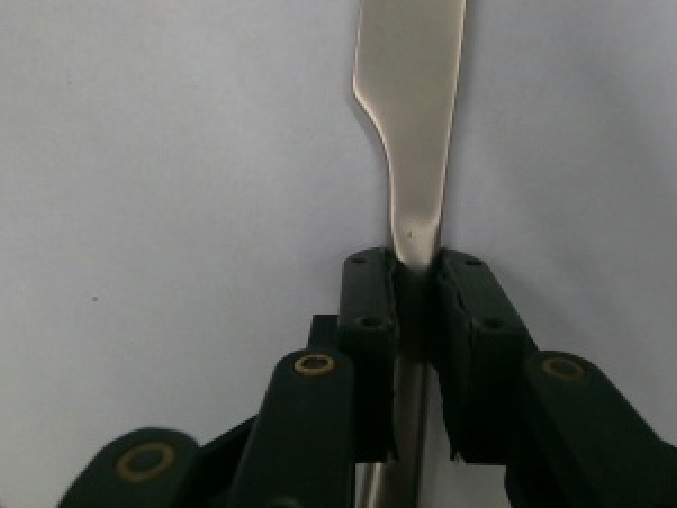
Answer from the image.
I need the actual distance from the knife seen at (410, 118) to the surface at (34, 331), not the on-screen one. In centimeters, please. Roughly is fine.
9
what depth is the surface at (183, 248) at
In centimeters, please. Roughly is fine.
11
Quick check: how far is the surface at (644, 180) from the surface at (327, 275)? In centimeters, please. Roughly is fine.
7
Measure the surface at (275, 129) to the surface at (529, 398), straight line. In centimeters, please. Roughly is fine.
7
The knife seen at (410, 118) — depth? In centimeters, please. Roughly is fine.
10
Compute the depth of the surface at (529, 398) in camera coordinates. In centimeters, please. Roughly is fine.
6
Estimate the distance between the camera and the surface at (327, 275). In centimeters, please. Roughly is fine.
10
